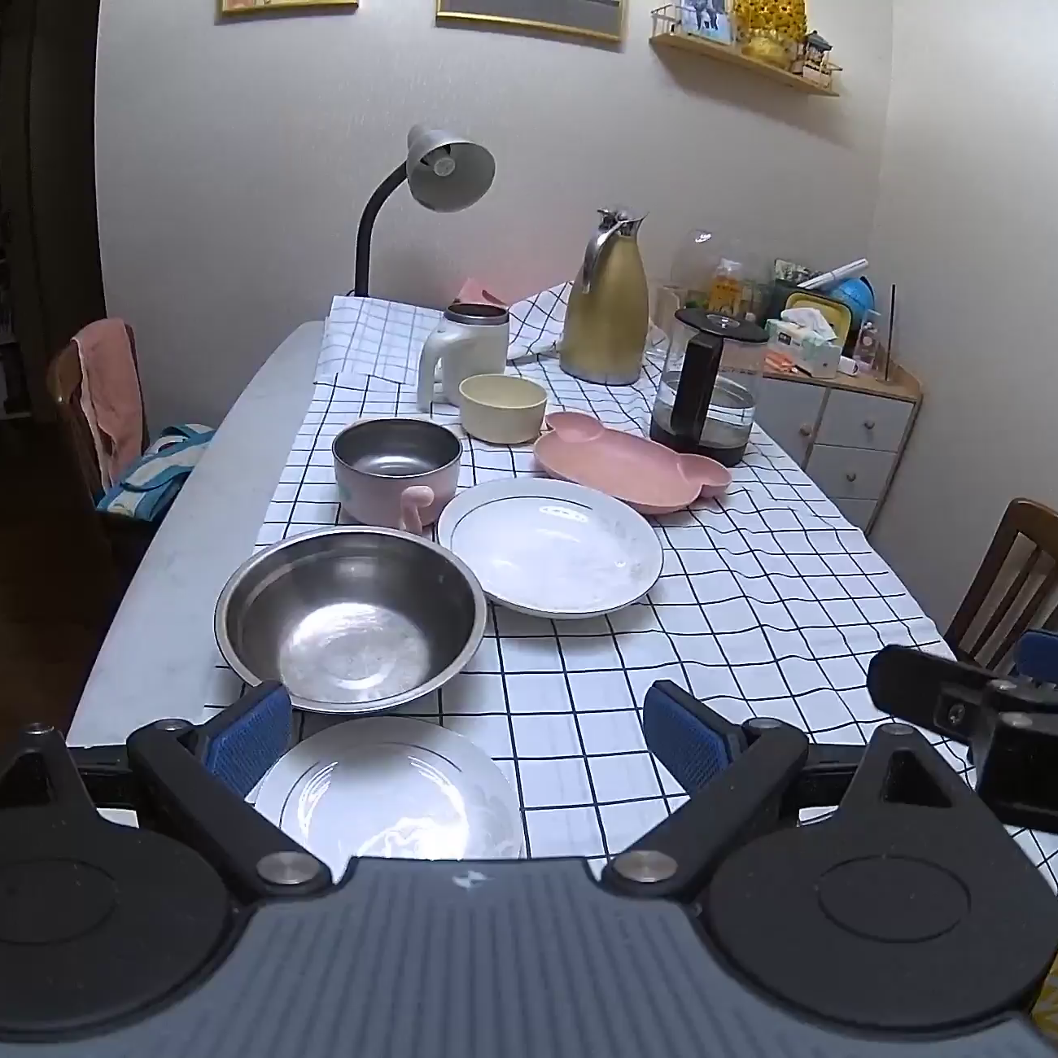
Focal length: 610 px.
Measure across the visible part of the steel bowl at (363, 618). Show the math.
Real size ~ 18.3 cm
Edges: (215, 620), (485, 620)
Apparent size = 485 - 215 = 270 px
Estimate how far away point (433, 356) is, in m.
0.75
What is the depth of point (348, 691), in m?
0.41
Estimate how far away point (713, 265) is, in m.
1.08
